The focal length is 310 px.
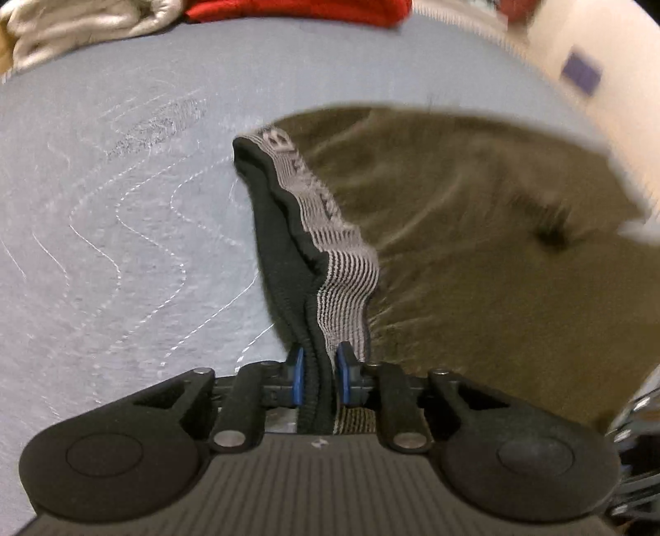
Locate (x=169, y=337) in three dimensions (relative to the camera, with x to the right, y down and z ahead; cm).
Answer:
(-9.7, 3.9, 17.4)

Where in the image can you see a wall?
(598, 50)

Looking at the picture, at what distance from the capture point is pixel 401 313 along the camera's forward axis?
7.23 inches

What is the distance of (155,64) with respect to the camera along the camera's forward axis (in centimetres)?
35.6

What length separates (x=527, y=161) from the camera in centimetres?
32.8

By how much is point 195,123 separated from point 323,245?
22.8 centimetres

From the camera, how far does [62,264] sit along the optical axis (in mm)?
180

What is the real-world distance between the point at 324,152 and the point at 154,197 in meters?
0.148

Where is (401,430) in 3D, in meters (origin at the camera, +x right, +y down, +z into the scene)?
(0.017, 0.034, 0.062)

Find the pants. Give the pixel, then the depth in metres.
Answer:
[474, 248], 0.222 metres

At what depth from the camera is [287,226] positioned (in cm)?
19.8

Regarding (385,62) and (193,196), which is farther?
(385,62)

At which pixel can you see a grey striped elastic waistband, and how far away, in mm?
[326,231], 186 mm

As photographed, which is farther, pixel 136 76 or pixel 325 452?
pixel 136 76

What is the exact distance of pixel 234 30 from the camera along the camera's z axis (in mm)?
464

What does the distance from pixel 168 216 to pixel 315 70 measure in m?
0.329

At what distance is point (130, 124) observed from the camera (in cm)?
27.0

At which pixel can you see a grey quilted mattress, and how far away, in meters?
(103,256), 0.191 meters

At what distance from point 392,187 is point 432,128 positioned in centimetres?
14.0

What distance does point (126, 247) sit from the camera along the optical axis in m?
0.198

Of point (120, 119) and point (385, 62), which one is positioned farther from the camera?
point (385, 62)
